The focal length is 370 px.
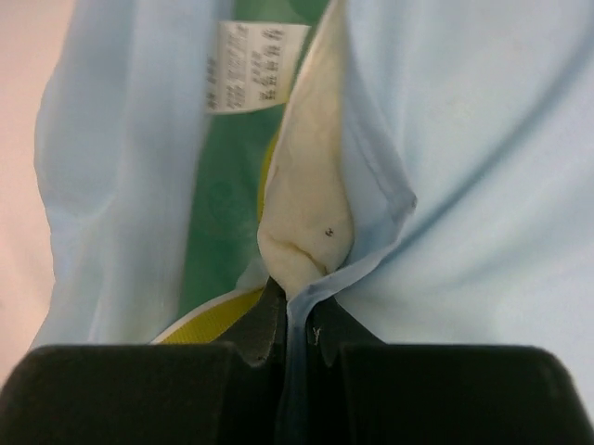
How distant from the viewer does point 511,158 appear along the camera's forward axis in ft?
0.580

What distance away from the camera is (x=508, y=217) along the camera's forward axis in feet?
0.586

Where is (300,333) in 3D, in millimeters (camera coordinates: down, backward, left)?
(30, -101, 0)

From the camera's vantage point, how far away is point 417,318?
181mm

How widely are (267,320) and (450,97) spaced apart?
0.146 metres

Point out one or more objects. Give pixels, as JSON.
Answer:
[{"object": "blue hem", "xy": [370, 241]}, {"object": "white tag", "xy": [255, 65]}]

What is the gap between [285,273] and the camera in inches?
5.02

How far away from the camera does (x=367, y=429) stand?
0.100 ft

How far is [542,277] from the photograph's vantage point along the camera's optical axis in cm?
18.2

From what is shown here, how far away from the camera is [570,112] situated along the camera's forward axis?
0.571 ft

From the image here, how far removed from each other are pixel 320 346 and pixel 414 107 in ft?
0.460

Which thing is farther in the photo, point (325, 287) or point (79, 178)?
point (79, 178)

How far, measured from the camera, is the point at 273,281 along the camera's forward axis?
0.436 feet

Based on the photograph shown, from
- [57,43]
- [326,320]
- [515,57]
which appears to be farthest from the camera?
[57,43]

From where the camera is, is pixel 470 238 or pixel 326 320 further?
pixel 470 238

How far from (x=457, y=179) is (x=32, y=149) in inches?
12.61

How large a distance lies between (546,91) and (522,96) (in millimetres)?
11

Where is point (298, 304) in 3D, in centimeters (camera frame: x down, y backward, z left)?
(2.4, -10.8, 0.1)
